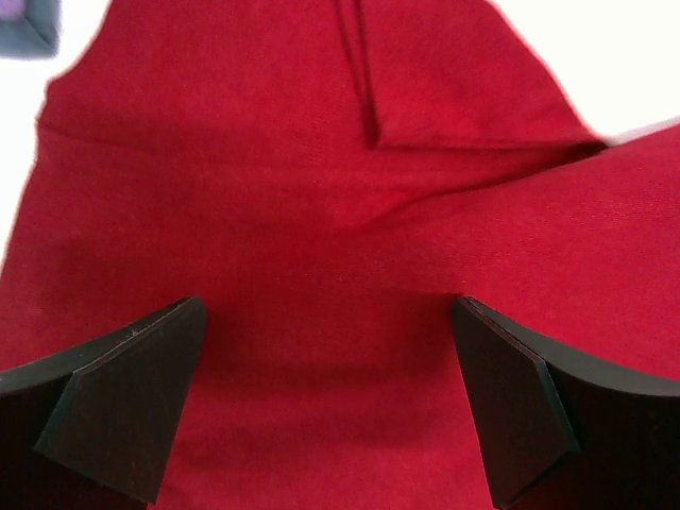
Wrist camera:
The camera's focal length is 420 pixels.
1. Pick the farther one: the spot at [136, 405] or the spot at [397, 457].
spot at [397, 457]
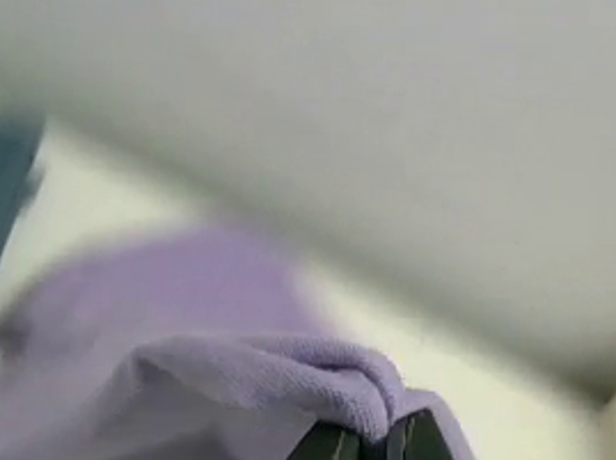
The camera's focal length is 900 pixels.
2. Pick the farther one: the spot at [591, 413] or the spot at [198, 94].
spot at [591, 413]
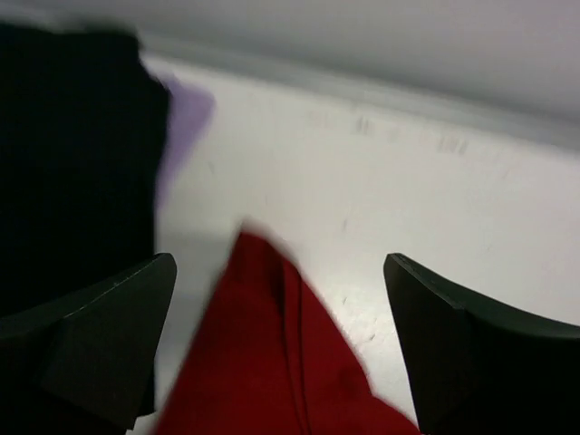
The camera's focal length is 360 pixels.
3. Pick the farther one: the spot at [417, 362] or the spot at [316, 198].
spot at [316, 198]
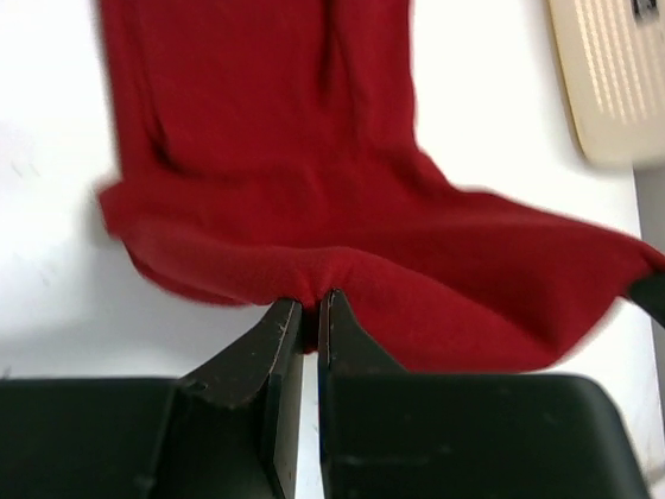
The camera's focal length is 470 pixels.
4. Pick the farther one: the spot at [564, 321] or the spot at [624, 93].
spot at [624, 93]
